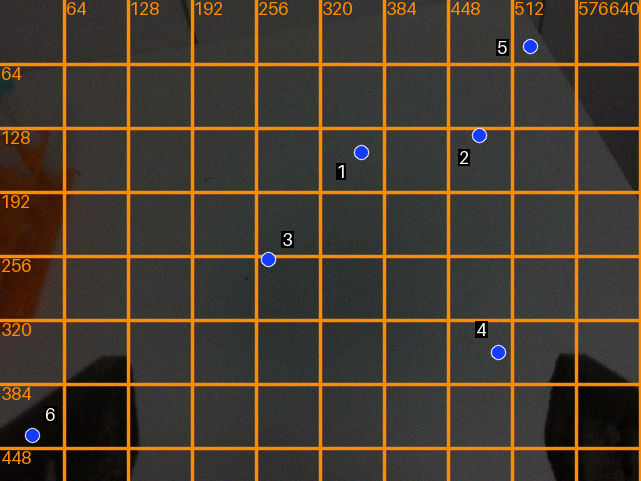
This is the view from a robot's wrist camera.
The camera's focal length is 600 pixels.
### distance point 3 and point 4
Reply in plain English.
The segment joining point 3 and point 4 has a length of 18.5 cm.

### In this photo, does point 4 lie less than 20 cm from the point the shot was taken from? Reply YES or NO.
NO

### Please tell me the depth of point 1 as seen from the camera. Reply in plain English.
The distance from the camera to point 1 comes out to 54.3 cm.

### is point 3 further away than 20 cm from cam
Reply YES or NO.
YES

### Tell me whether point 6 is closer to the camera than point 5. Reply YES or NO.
YES

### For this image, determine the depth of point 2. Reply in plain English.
The depth at point 2 is 53.8 cm.

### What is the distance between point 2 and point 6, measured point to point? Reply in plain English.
Straight-line distance, point 2 to point 6: 50.3 cm.

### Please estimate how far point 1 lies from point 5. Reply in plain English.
Point 5 lies at a distance from point 1 of about 22.0 cm.

